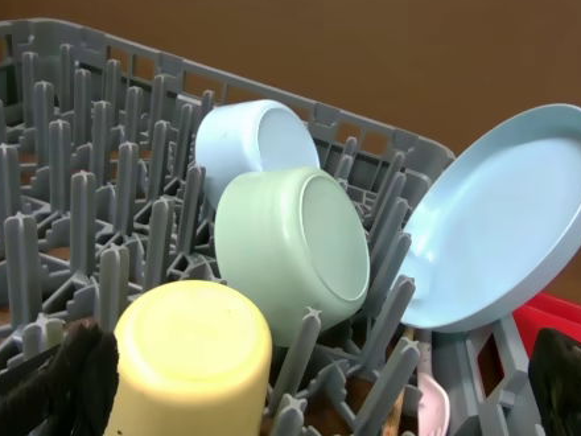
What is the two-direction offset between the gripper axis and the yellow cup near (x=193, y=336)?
left by 1.8 in / down by 1.5 in

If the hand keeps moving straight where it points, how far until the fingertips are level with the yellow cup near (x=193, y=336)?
1.7 in

